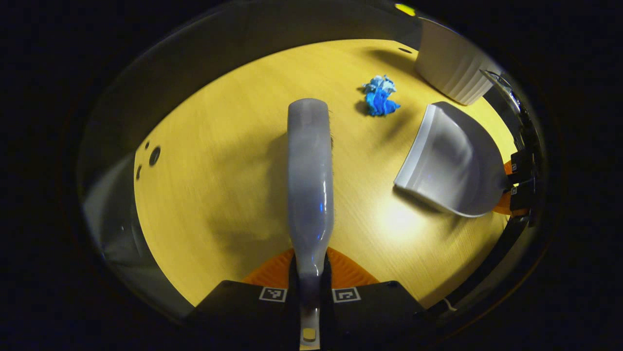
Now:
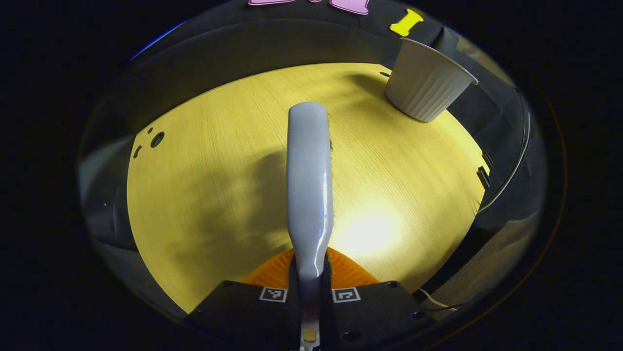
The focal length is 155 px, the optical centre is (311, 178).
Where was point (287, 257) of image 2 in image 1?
on the gripper
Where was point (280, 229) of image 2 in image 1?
hidden
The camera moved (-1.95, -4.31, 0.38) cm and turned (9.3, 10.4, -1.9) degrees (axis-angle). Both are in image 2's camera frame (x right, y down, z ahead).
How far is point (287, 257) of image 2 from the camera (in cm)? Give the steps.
Same point in image 1: it moves with the camera, so can't triangulate
Estimated depth ≈ 12.2 cm
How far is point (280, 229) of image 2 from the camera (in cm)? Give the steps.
Same point in image 1: hidden, so can't triangulate
Estimated depth ≈ 17.0 cm
